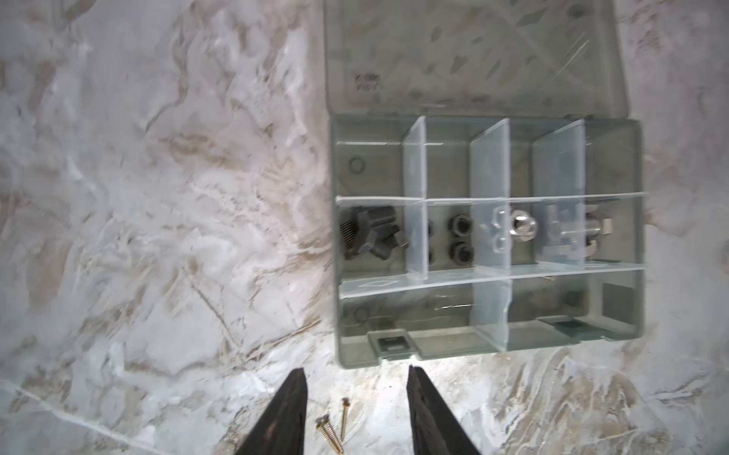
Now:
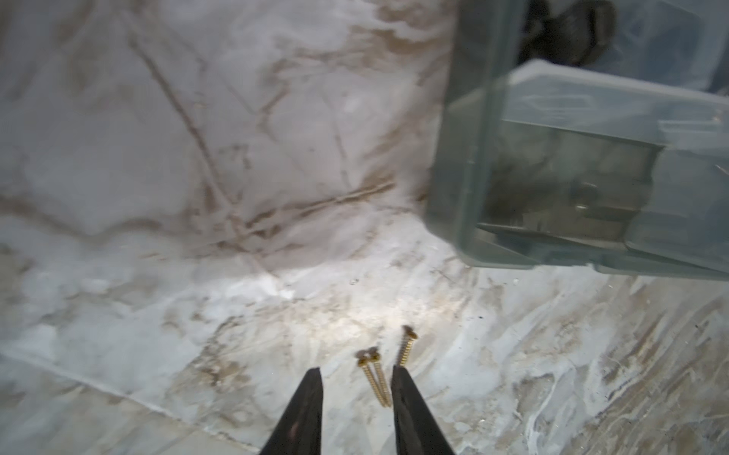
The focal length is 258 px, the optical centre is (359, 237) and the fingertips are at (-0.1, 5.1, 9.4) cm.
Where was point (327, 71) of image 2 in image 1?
[278, 276]
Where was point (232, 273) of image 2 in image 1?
[241, 382]
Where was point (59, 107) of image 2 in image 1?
[162, 319]
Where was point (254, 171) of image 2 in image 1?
[248, 328]
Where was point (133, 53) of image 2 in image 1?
[192, 290]
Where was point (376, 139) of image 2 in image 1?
[307, 300]
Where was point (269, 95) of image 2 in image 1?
[252, 293]
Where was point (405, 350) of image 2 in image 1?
[345, 414]
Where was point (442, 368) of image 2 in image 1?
[372, 423]
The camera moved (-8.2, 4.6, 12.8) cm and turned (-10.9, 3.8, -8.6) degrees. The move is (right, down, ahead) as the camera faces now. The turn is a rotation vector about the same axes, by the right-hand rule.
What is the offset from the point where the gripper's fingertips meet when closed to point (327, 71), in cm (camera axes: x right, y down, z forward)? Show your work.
Match in image 1: (278, 276)
Lens distortion: small, but non-square pixels can throw off triangulation
Depth by eye ≈ 11.9 cm
Right of the camera ≈ -1.5 cm
Down from the camera ≈ -7.2 cm
Offset = (right, down, depth) − fingertips = (-1.5, -7.2, 11.9) − (-0.1, 5.1, 9.4) = (-1.4, -12.3, 2.5) cm
Would the fingertips close on that exact spot? no
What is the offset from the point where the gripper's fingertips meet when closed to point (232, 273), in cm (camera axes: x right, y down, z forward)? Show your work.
Match in image 1: (241, 382)
Lens distortion: small, but non-square pixels can throw off triangulation
Depth by eye ≈ 13.2 cm
Right of the camera = (x − centre x) × depth / focal length = (232 − 359) × 13.2 / 258 = -6.5 cm
Down from the camera = (y − centre y) × depth / focal length = (273 − 237) × 13.2 / 258 = 1.8 cm
Offset = (right, down, depth) − fingertips = (-6.5, 1.8, 13.2) − (-0.1, 5.1, 9.4) = (-6.4, -3.3, 3.8) cm
Would the fingertips close on that exact spot? no
